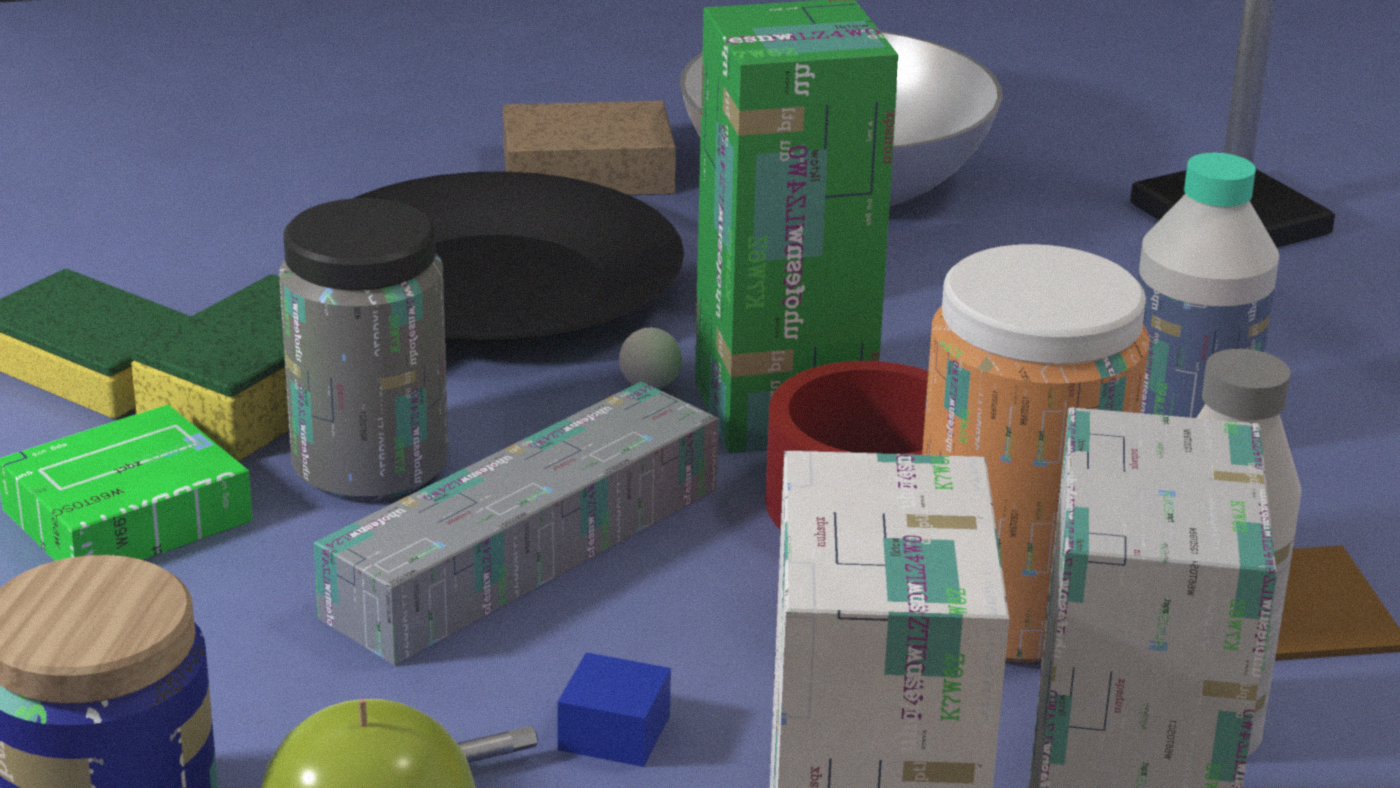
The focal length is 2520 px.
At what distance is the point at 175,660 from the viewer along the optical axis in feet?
2.835

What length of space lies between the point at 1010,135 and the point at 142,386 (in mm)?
575

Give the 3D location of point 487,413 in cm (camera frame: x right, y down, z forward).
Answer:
(-10.0, 0.9, 119.2)

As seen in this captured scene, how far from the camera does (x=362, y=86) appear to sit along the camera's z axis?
5.062 ft

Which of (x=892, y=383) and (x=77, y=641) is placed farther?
(x=892, y=383)

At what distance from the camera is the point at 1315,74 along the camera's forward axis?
62.77 inches

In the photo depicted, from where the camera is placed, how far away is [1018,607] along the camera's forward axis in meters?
1.003

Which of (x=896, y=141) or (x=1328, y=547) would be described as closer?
(x=1328, y=547)

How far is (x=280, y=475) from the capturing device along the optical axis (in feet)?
3.736

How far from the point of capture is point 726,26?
1.108 metres

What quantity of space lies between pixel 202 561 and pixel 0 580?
8.3 centimetres

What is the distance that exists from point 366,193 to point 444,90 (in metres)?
0.204

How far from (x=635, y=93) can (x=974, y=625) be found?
81.1 centimetres

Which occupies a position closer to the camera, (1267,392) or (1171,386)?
(1267,392)

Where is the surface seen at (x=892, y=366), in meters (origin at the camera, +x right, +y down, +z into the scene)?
(0.087, -0.012, 1.141)

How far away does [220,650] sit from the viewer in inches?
40.09

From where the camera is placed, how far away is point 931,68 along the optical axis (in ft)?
4.799
